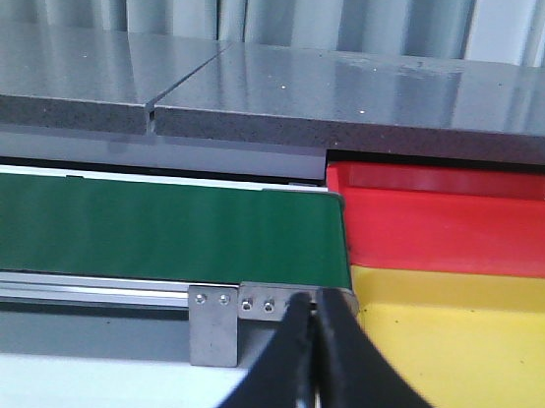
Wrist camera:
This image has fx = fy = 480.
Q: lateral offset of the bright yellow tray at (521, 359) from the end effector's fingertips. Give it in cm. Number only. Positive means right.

15.5

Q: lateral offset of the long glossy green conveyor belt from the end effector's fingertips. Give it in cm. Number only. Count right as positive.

-19.5

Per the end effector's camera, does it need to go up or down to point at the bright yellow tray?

down

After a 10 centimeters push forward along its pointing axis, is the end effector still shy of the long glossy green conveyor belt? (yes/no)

Yes.

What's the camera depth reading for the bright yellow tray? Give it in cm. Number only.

37.2

